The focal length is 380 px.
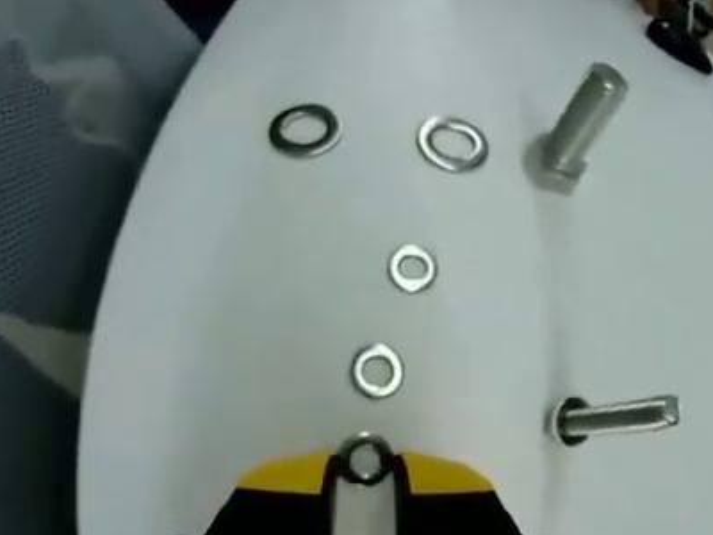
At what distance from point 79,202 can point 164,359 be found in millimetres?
128

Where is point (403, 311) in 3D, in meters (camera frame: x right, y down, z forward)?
(0.018, 0.016, 0.141)

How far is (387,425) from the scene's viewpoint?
0.407 feet

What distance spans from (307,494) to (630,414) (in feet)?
0.308

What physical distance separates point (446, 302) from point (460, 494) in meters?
0.078

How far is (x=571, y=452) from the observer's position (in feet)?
0.385

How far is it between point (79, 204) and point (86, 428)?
13.4 centimetres

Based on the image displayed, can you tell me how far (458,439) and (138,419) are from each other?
0.123 meters

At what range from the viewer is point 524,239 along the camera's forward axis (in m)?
0.155

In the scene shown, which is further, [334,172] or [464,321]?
[334,172]

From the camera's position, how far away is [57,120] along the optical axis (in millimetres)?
155

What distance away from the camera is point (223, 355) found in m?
0.134

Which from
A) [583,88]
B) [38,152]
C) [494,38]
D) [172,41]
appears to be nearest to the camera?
[583,88]

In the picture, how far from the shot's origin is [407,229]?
6.15 inches

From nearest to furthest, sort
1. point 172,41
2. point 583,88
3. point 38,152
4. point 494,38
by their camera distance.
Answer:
point 583,88, point 38,152, point 172,41, point 494,38

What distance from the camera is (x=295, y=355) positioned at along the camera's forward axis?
13.4 centimetres

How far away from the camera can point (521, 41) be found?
226 mm

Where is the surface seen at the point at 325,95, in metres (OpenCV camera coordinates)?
(-0.017, -0.094, 0.191)

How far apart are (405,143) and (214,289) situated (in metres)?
0.111

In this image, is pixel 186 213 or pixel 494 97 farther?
pixel 494 97

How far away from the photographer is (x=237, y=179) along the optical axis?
167 mm

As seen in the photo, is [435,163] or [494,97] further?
[494,97]

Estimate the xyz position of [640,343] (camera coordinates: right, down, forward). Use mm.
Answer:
(131, 32, 135)
